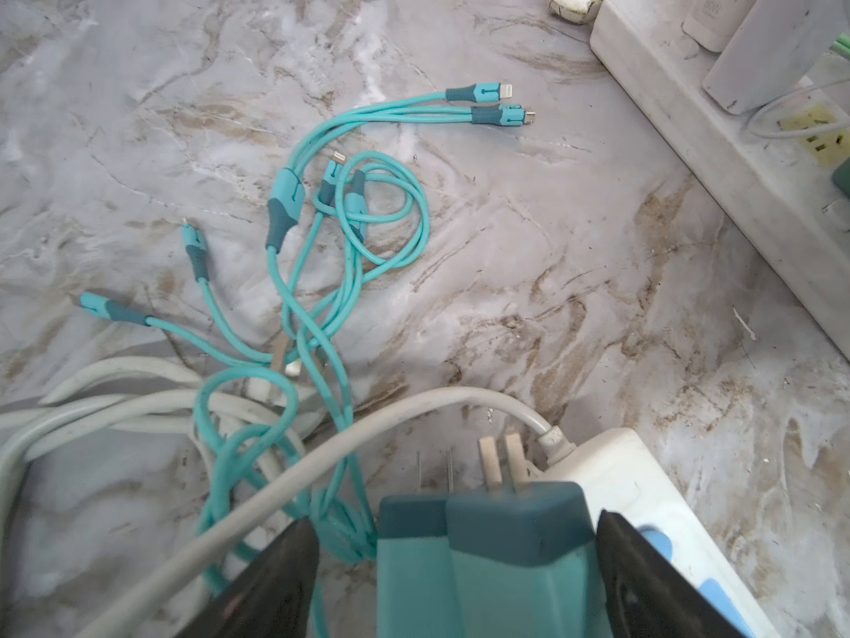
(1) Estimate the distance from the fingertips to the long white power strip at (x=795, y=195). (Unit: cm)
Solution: Around 22.4 cm to the long white power strip at (x=795, y=195).
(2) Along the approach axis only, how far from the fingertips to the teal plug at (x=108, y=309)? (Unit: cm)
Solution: Around 8.6 cm forward.
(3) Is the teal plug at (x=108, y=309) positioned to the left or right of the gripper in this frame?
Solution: Left.
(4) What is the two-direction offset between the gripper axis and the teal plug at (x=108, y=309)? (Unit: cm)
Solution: Aligning the claw with the teal plug at (x=108, y=309) in the end effector's frame takes 15.8 cm left and 2.4 cm up.
